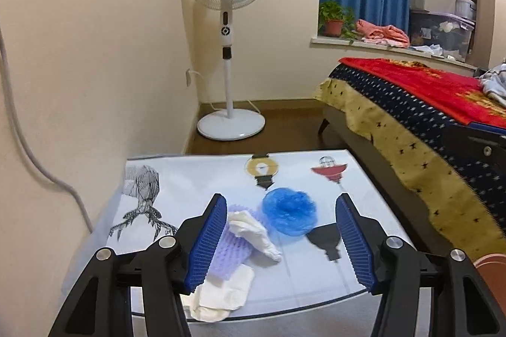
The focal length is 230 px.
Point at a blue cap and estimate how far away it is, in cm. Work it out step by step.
Position in the image: (290, 212)
Edge pixels: (261, 205), (317, 218)
Apparent span = √((317 - 261)² + (218 - 205)²) = 57 px
Actual span ≈ 9.0 cm
Depth = focal length × actual span / apparent span = 230 × 9.0 / 57 = 36.3 cm
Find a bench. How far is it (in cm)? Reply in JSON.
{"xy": [319, 273], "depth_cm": 26.2}
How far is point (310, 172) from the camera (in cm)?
44.4
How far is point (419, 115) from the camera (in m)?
0.538
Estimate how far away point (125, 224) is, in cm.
30.2
